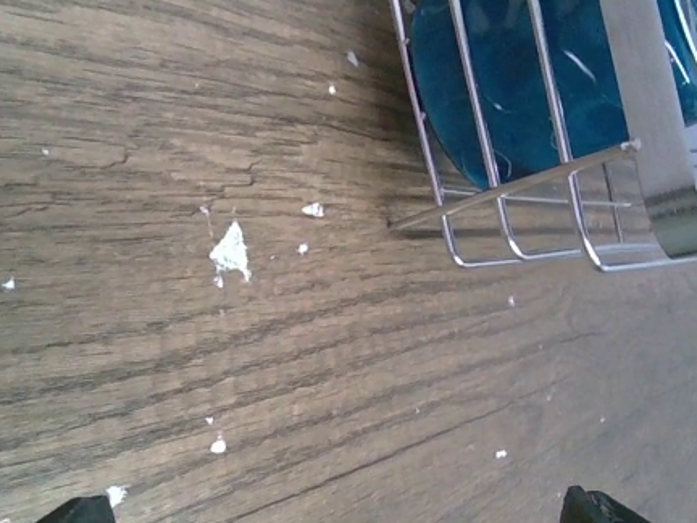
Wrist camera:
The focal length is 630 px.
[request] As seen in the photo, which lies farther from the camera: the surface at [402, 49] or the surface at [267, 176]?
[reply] the surface at [402, 49]
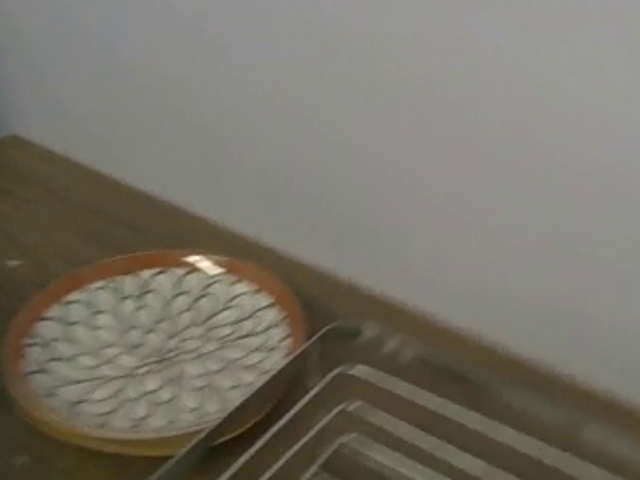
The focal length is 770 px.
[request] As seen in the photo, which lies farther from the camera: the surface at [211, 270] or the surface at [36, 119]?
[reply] the surface at [36, 119]
